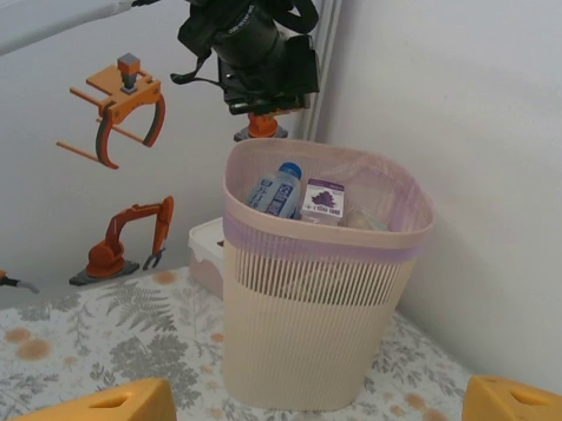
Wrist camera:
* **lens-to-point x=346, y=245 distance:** 18.6 inches
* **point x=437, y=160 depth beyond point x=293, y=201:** 8.1 inches
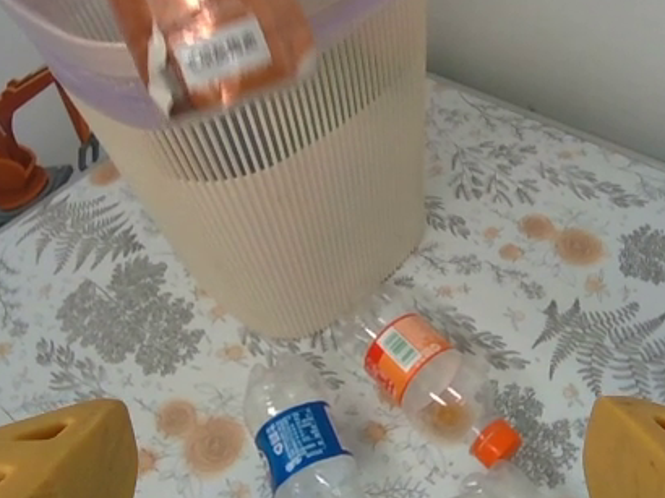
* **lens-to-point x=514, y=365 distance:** 19.3 inches
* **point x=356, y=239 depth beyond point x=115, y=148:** 4.4 inches
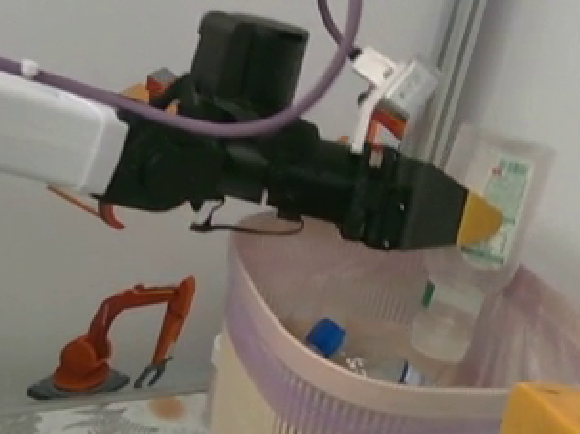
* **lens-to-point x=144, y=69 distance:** 30.0 inches
